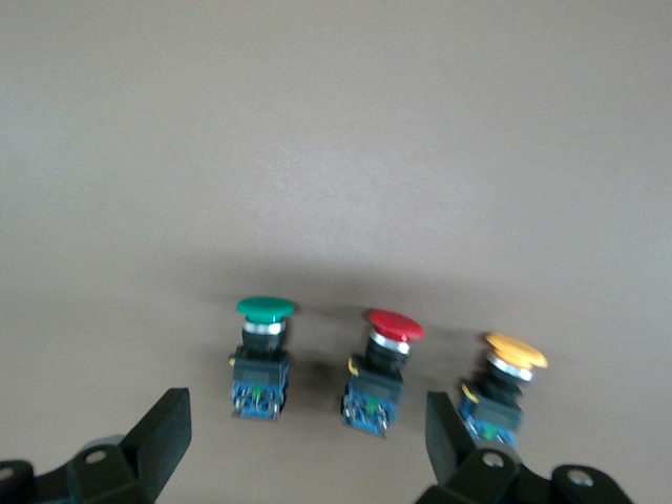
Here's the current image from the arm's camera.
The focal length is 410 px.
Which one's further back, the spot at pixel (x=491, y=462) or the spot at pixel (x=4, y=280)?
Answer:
That's the spot at pixel (x=4, y=280).
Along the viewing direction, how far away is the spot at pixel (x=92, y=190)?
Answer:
The depth is 11.6 inches.
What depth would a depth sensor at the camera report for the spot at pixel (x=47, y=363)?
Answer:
I'd say 11.9 inches.
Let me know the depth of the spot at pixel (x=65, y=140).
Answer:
11.5 inches or so.
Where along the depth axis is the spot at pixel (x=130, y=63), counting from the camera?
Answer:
Looks like 11.4 inches.
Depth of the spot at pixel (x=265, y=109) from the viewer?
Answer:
Looks like 11.3 inches.
